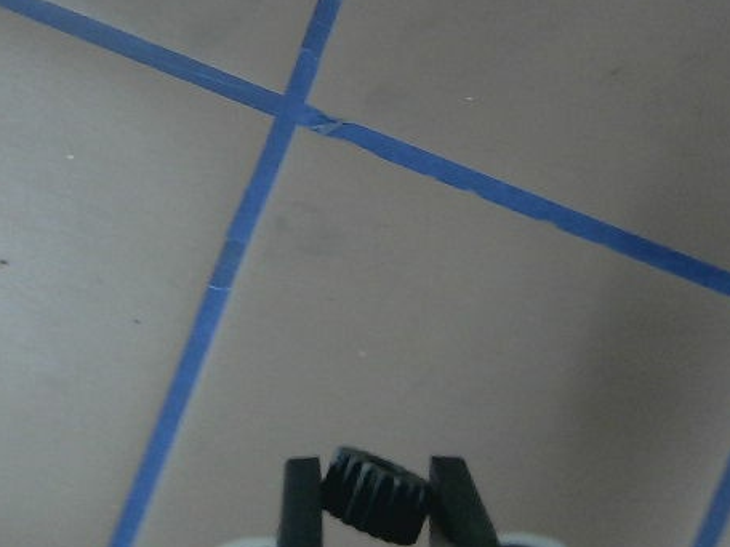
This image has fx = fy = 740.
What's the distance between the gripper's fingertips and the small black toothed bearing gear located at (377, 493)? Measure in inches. about 0.6 in
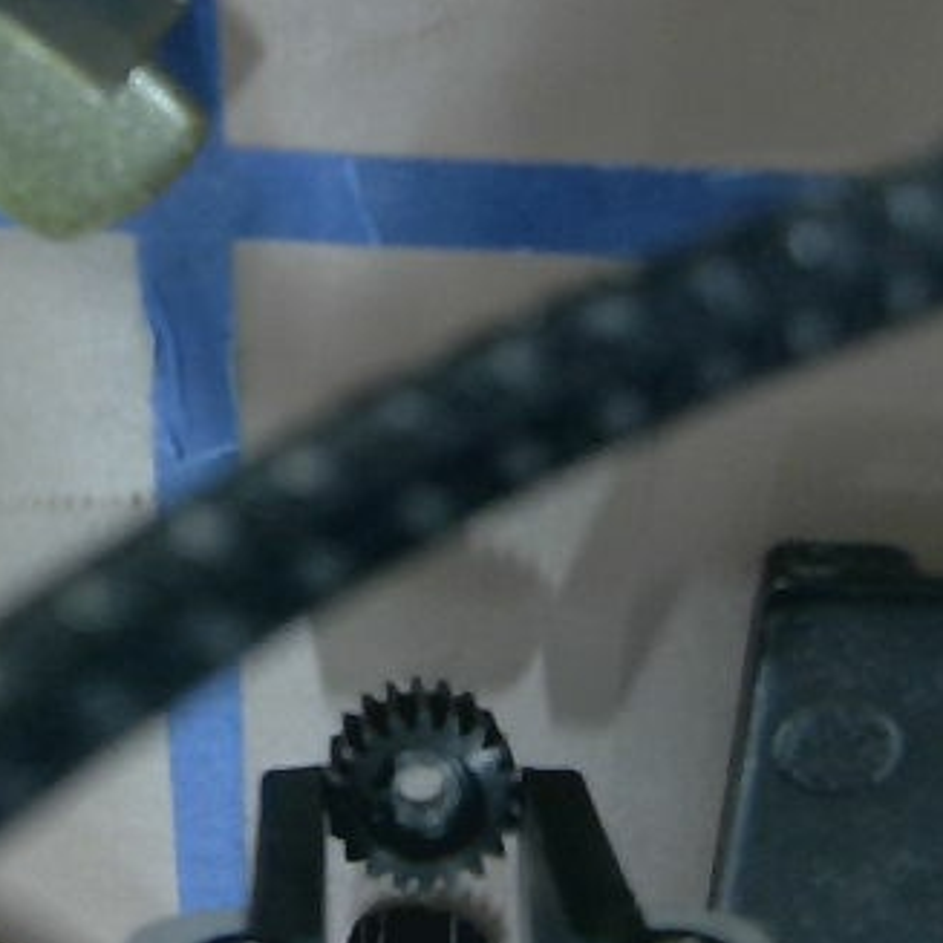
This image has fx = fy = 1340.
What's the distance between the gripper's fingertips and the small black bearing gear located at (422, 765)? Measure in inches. about 0.7 in
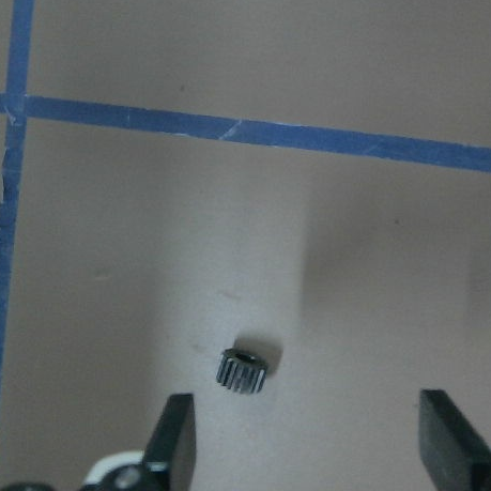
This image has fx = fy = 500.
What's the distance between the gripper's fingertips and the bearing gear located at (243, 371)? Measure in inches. about 2.6 in
